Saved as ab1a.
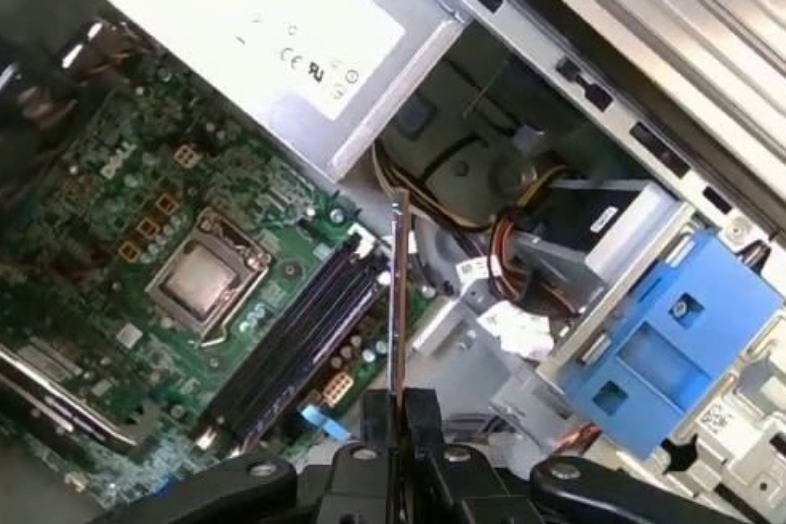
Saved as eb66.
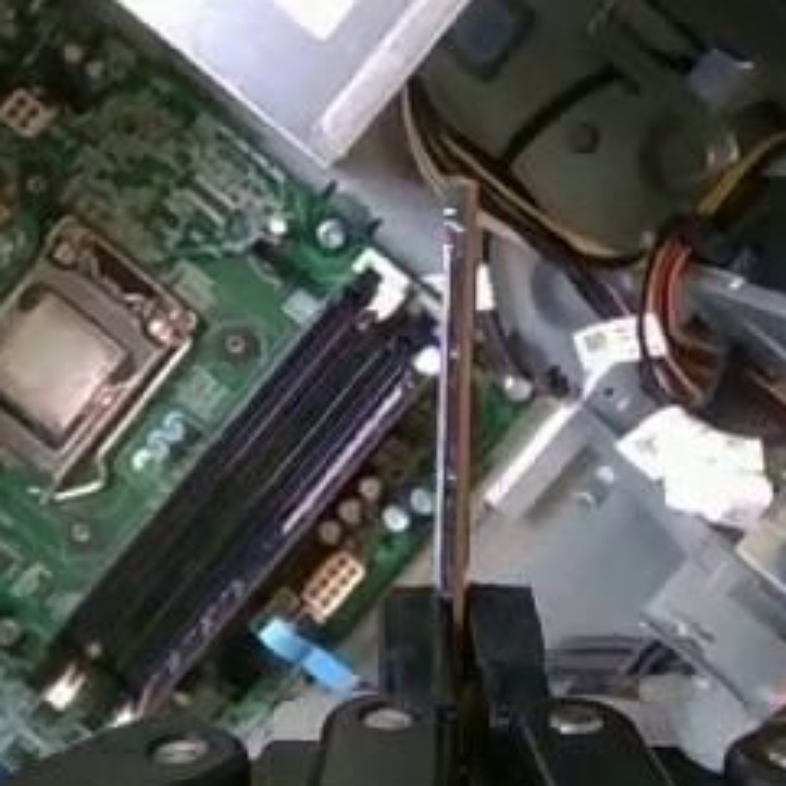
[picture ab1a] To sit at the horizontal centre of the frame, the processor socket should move right.
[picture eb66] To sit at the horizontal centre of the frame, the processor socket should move right.
